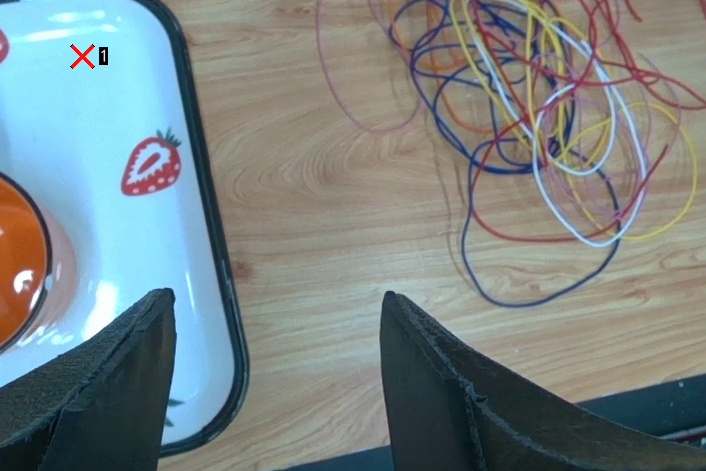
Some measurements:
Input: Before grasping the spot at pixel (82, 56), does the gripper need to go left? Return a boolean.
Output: true
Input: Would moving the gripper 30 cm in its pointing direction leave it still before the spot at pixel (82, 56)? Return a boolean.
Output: false
